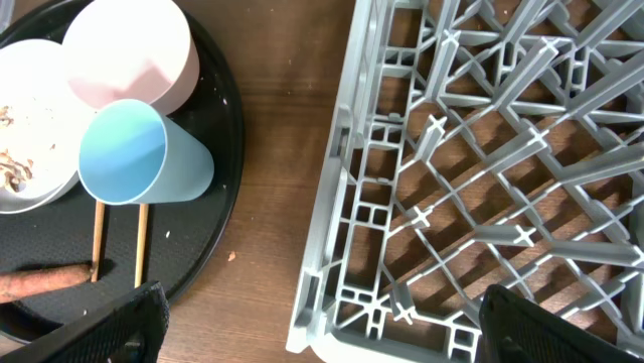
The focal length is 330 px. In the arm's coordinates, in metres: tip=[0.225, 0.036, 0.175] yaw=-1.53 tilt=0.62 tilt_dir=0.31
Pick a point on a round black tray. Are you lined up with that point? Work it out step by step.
Round black tray: pixel (45, 235)
Going straight down, the gripper lands at: (360, 259)
Error right in the image ≈ -0.323 m
Error up in the image ≈ 0.016 m
Image right, in the arm's axes = (cos(yaw), sin(yaw)) = (cos(-1.53), sin(-1.53)) = (0.041, -0.999)
Image up, in the arm's axes = (-sin(yaw), cos(yaw)) = (0.999, 0.041)
Move = error right · image right + error up · image up = -0.323 · (0.041, -0.999) + 0.016 · (0.999, 0.041) = (0.003, 0.323) m
Goal = tip + move = (0.225, 0.036) + (0.003, 0.323) = (0.228, 0.359) m
Length of the move = √(0.003² + 0.323²) = 0.323 m
Lined up (within 0.02 m)? 0.323 ≥ 0.02, so no
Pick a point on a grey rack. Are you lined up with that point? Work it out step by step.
Grey rack: pixel (546, 61)
Going straight down, the gripper lands at: (360, 259)
Error right in the image ≈ 0.113 m
Error up in the image ≈ 0.118 m
Image right, in the arm's axes = (cos(yaw), sin(yaw)) = (cos(-1.53), sin(-1.53)) = (0.041, -0.999)
Image up, in the arm's axes = (-sin(yaw), cos(yaw)) = (0.999, 0.041)
Move = error right · image right + error up · image up = 0.113 · (0.041, -0.999) + 0.118 · (0.999, 0.041) = (0.123, -0.108) m
Goal = tip + move = (0.225, 0.036) + (0.123, -0.108) = (0.348, -0.072) m
Length of the move = √(0.123² + (-0.108)²) = 0.164 m
Lined up (within 0.02 m)? 0.164 ≥ 0.02, so no
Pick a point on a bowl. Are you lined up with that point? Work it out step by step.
Bowl: pixel (128, 44)
Going straight down, the gripper lands at: (360, 259)
Error right in the image ≈ -0.229 m
Error up in the image ≈ 0.207 m
Image right, in the arm's axes = (cos(yaw), sin(yaw)) = (cos(-1.53), sin(-1.53)) = (0.041, -0.999)
Image up, in the arm's axes = (-sin(yaw), cos(yaw)) = (0.999, 0.041)
Move = error right · image right + error up · image up = -0.229 · (0.041, -0.999) + 0.207 · (0.999, 0.041) = (0.197, 0.237) m
Goal = tip + move = (0.225, 0.036) + (0.197, 0.237) = (0.422, 0.273) m
Length of the move = √(0.197² + 0.237²) = 0.308 m
Lined up (within 0.02 m)? 0.308 ≥ 0.02, so no
